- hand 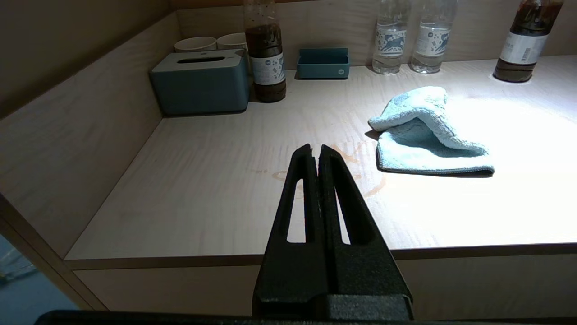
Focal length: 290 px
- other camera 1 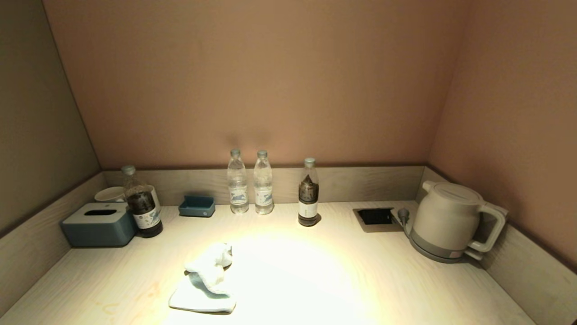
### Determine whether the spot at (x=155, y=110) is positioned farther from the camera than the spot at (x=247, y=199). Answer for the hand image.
Yes.

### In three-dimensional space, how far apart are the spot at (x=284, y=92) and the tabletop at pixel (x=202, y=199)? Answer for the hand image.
Close to 30.3 cm.

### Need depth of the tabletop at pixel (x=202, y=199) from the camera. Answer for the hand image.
Close to 38.7 cm.

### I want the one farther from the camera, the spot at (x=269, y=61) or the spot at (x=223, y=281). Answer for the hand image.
It would be the spot at (x=269, y=61).

